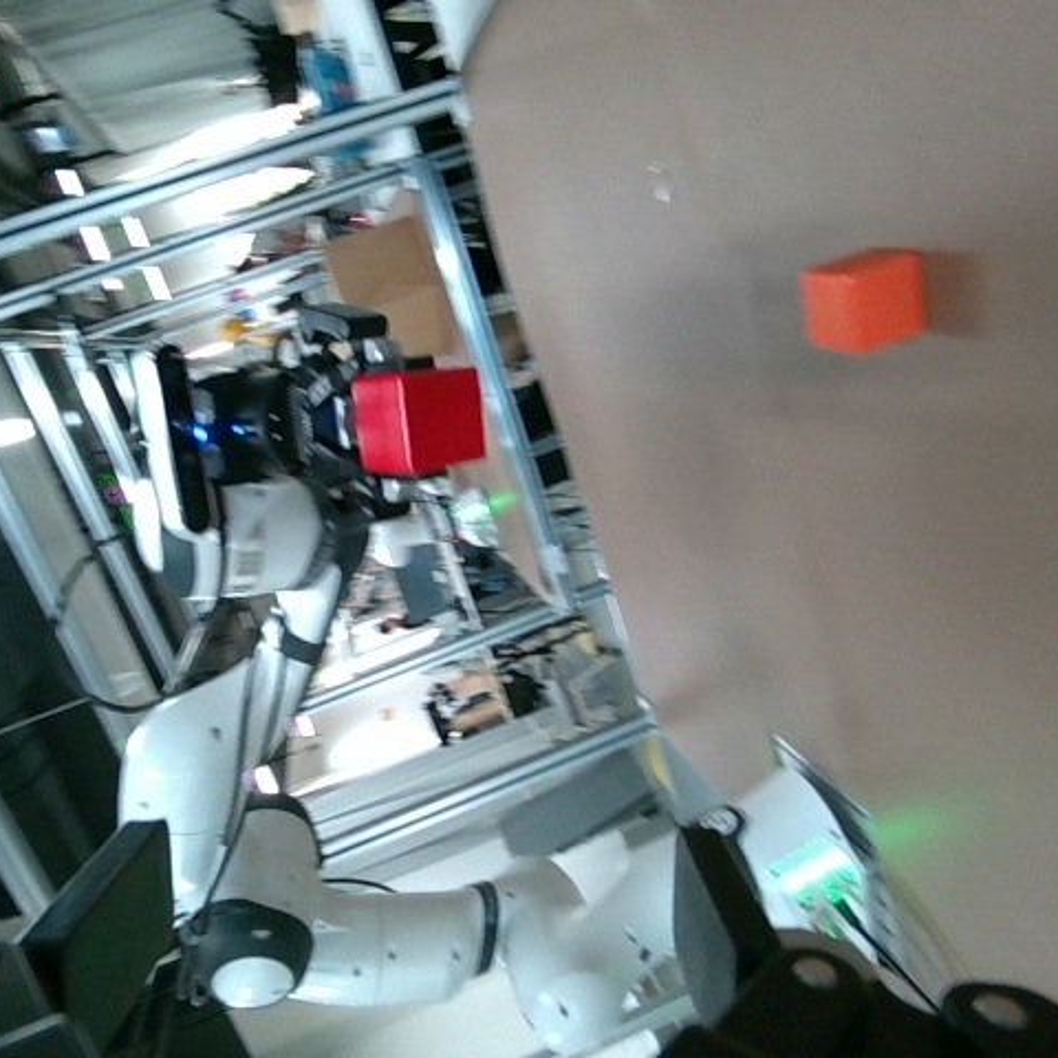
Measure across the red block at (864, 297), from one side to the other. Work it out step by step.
True span ≈ 5.8 cm
Opposite edges: (859, 255), (871, 351)
Span in the image = sqrt((871 - 859)^2 + (351 - 255)^2) = 97 px
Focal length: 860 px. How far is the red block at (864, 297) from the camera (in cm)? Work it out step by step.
Depth = focal length * true span / span in the image = 860 * 5.8 / 97 = 51.4 cm
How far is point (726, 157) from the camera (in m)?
0.66
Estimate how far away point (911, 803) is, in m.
0.75
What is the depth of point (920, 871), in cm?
78.0
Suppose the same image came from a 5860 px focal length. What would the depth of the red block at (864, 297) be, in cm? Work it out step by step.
Depth = focal length * true span / span in the image = 5860 * 5.8 / 97 = 350.4 cm
